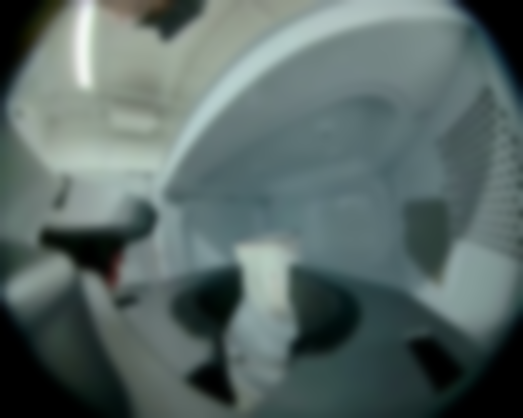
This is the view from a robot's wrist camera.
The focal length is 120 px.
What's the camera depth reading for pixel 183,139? 3.6in.
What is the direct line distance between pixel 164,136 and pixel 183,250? 145.6in.
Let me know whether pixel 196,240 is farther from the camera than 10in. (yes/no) No.
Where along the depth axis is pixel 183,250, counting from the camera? 6.7in.
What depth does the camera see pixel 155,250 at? 5.3in.
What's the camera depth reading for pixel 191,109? 3.1in.
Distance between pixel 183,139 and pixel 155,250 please 6.0in.
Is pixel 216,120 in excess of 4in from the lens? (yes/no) No.
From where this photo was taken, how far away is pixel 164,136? 92.2in.
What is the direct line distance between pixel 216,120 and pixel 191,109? 1.6in.
